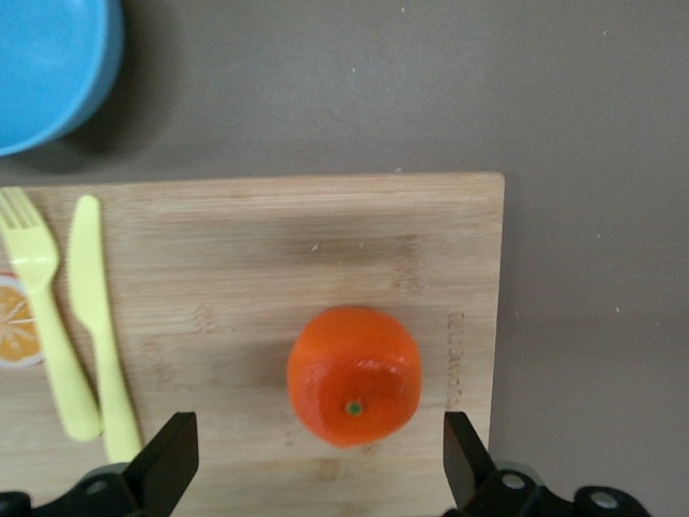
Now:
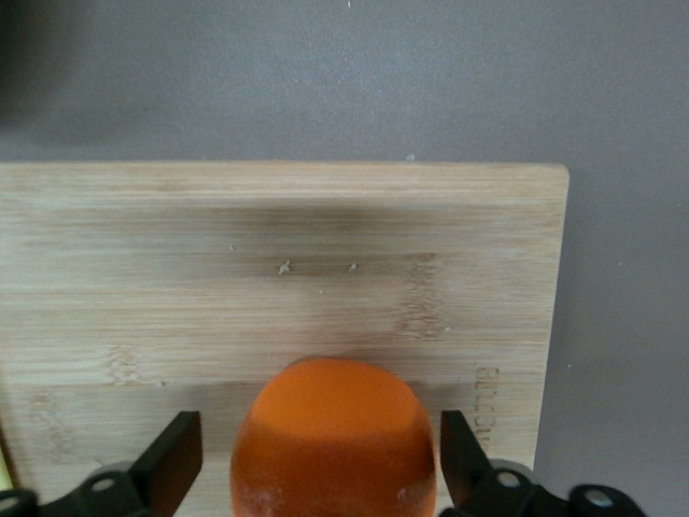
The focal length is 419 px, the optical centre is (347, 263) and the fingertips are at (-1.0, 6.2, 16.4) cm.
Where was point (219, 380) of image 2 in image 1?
[271, 327]
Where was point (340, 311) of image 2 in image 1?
[353, 276]
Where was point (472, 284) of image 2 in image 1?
[442, 255]
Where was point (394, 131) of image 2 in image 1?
[386, 153]
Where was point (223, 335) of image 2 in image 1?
[274, 295]
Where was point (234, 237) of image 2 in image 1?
[281, 228]
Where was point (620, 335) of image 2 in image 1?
[550, 290]
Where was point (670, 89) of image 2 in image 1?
[573, 118]
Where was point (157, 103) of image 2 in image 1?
[226, 139]
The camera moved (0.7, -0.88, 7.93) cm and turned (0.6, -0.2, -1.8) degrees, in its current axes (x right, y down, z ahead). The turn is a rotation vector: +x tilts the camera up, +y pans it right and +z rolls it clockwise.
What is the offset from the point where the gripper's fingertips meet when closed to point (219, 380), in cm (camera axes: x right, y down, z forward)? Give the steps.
Match in image 1: (271, 327)
Lens distortion: small
Without the rotation = (271, 327) rotated by (-0.6, 0.2, 1.8) degrees = (270, 329)
Shift in x = 270 − 219 = 51 px
Pixels from centre = 270 − 347 = -77 px
Depth = (focal length × move right − pixels from centre × move ahead) ÷ shift = (419 × 0.7 − (-77) × 7.93) ÷ 51 = (293.3 − (-610.61)) ÷ 51 = 903.91 ÷ 51 = 17.7 cm
Right of the camera = (x − centre x) × depth ÷ focal length = (219 − 347) × 17.7 ÷ 419 = -5.4 cm
Down from the camera = (y − centre y) × depth ÷ focal length = (380 − 263) × 17.7 ÷ 419 = 4.9 cm
From the fingertips = (right, down, depth) − fingertips = (-5.4, 4.9, 17.7) − (-1.0, 6.2, 16.4) = (-4.4, -1.3, 1.3) cm
Between the fingers? maybe
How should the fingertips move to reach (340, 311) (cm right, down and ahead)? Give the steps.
Match in image 1: (353, 276)
Lens distortion: small
Without the rotation = (353, 276) rotated by (-0.6, 0.2, 1.8) degrees = (354, 281)
Shift in y = 281 − 311 = -30 px
Pixels from centre = 281 − 263 = 18 px
Depth = (focal length × move down − pixels from centre × move ahead) ÷ shift = (419 × (-0.88) − 18 × 7.93) ÷ (-30) = (-368.72 − 142.74) ÷ (-30) = -511.46 ÷ (-30) = 17.0 cm
Right of the camera = (x − centre x) × depth ÷ focal length = (340 − 347) × 17.0 ÷ 419 = -0.3 cm
Down from the camera = (y − centre y) × depth ÷ focal length = (311 − 263) × 17.0 ÷ 419 = 1.9 cm
From the fingertips = (right, down, depth) − fingertips = (-0.3, 1.9, 17.0) − (-1.0, 6.2, 16.4) = (0.7, -4.3, 0.6) cm
Between the fingers? no
